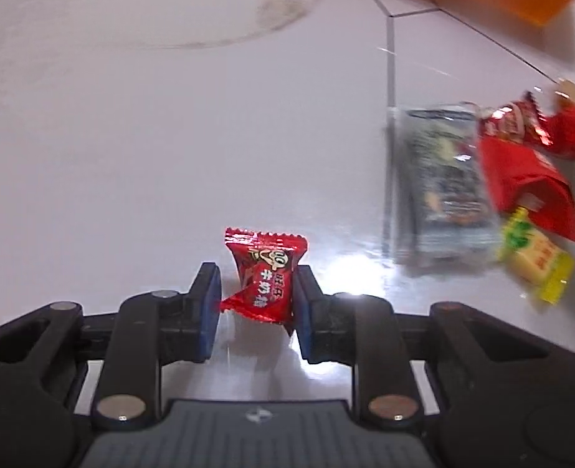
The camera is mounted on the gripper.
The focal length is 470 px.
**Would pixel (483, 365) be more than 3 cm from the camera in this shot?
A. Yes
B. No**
A

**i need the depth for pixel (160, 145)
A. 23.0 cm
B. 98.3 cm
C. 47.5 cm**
A

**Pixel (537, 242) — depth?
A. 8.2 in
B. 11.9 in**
A

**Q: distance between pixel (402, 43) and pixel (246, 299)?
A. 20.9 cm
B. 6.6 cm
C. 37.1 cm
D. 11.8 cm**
A

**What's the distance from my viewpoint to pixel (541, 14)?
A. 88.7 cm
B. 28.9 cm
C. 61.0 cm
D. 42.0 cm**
B

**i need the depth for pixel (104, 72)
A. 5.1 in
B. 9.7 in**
B

